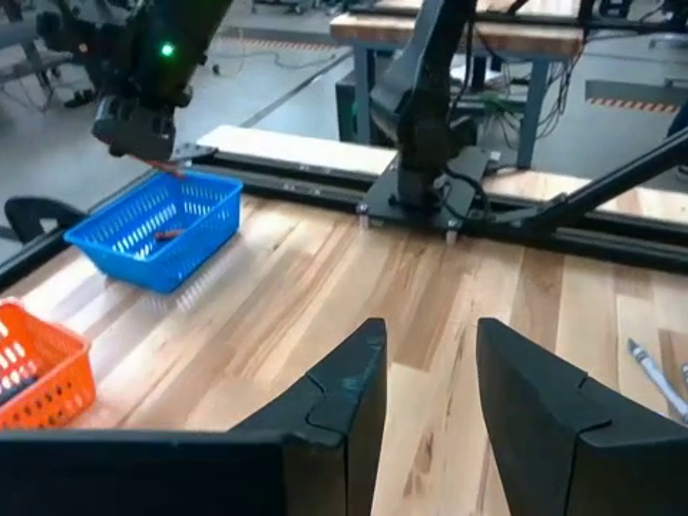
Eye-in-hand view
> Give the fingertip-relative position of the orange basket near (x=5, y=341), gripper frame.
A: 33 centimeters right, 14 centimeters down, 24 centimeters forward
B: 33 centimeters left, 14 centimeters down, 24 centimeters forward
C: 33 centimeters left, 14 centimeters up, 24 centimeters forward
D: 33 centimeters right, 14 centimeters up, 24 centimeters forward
B: 33 centimeters left, 14 centimeters down, 24 centimeters forward
